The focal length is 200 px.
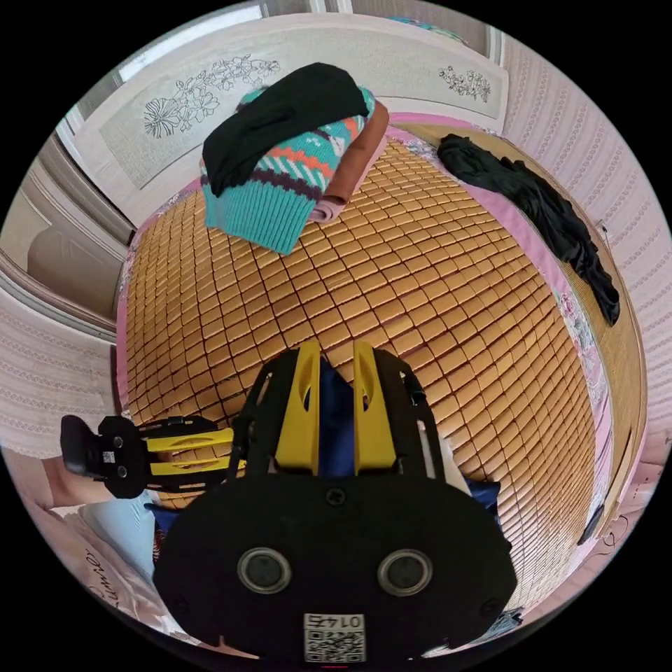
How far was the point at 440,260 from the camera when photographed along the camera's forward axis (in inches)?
9.41

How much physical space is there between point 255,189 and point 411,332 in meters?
0.272

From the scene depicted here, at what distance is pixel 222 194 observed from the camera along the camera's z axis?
220 mm

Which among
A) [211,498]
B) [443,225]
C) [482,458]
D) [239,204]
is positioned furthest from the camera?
[443,225]

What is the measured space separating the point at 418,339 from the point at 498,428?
0.160 m

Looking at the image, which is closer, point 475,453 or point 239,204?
point 475,453

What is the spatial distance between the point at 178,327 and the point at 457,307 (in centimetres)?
40.1

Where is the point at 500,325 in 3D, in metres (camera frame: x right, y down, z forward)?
(0.223, -0.023, 0.210)

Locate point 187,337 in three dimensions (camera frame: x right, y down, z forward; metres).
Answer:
(-0.217, -0.007, 0.241)

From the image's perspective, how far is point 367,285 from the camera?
237mm

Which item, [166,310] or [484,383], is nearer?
[484,383]

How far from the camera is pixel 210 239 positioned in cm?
29.2

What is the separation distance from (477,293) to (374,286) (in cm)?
14.6

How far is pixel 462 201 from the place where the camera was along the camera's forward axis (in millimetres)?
270

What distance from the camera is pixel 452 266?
0.236 meters

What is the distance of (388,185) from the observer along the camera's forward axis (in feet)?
0.957

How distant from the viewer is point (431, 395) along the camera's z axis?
7.85 inches

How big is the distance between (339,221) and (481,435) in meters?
0.353

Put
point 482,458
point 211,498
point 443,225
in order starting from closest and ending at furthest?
point 211,498
point 482,458
point 443,225

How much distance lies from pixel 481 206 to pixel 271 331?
448mm

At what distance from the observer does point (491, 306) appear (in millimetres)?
217

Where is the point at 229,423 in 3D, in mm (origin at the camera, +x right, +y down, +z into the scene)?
(-132, 100, 210)

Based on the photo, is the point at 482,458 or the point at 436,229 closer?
the point at 482,458
